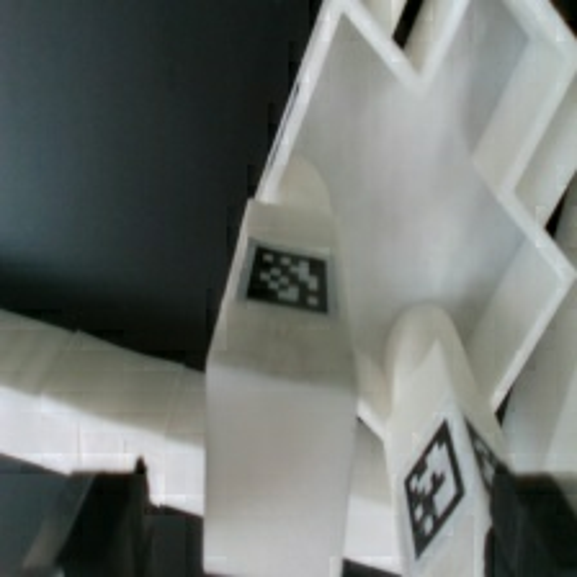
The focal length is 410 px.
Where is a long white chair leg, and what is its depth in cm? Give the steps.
Location: (279, 387)
Edge pixels: (206, 384), (353, 386)
Span in pixels = √((353 - 206)² + (386 - 384)²) = 147 px
Real span ≈ 2.7 cm
Depth = focal length · real span / span in pixels = 410 · 2.7 / 147 = 7.5 cm
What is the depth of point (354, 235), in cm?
16.9
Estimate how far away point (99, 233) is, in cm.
17.6
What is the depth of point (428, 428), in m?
0.13
